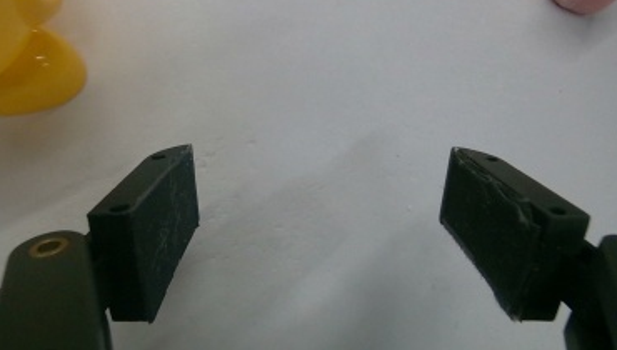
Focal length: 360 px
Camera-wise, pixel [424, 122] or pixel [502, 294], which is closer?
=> Pixel [502, 294]
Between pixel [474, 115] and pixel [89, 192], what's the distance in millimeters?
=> Roughly 153 millimetres
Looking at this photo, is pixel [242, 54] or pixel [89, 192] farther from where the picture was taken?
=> Pixel [242, 54]
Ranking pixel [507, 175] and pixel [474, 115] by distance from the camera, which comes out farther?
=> Pixel [474, 115]
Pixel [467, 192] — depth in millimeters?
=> Roughly 96 millimetres
